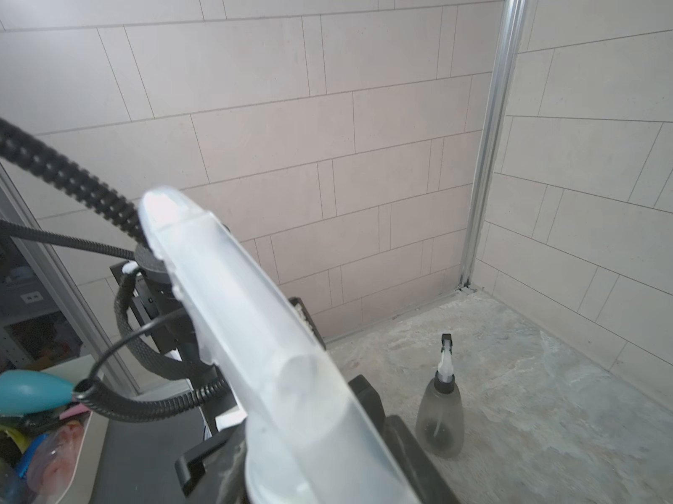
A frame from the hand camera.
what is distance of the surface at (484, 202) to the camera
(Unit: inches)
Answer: approx. 33.6 in
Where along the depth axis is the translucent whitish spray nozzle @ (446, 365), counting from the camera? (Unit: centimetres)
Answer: approx. 46.8 cm
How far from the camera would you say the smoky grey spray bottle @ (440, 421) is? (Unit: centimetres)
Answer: approx. 49.0 cm
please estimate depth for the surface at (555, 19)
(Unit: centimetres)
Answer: approx. 61.2 cm
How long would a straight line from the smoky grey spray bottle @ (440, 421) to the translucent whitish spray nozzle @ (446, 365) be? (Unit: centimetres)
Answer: approx. 10.4 cm
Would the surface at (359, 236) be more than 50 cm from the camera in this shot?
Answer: yep
